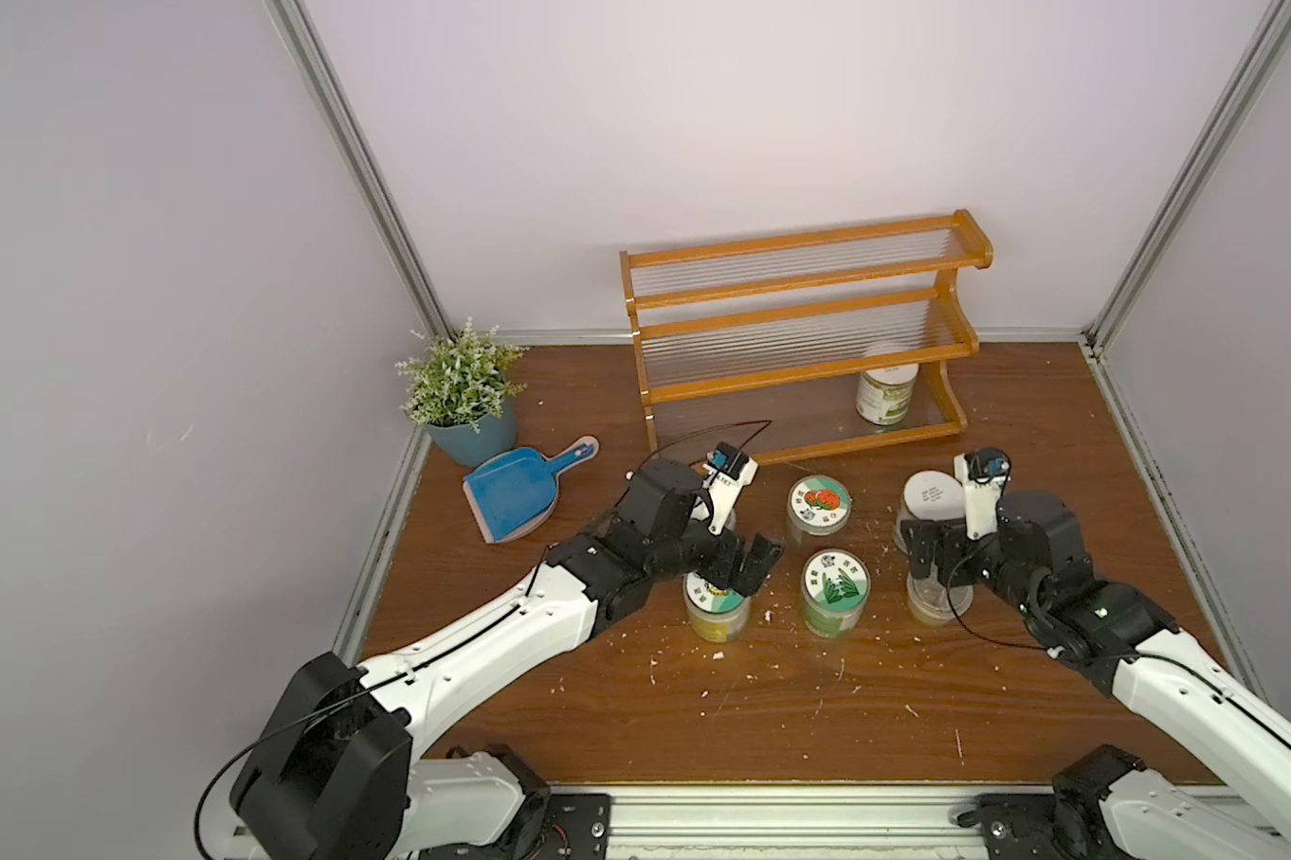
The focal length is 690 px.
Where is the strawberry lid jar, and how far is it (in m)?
(817, 505), 0.916 m
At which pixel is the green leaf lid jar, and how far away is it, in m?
(835, 583), 0.845 m
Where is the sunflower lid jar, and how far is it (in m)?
(715, 615), 0.827 m
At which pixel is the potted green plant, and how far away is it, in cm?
(462, 386), 97.2 cm
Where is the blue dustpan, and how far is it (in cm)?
(510, 492), 102.8 cm
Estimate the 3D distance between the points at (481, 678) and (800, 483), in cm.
53.0
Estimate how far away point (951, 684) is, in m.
0.855
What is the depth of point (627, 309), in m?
0.866
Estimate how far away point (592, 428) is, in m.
1.115
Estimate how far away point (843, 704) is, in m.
0.842
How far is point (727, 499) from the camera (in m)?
0.739
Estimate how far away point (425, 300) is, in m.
1.179
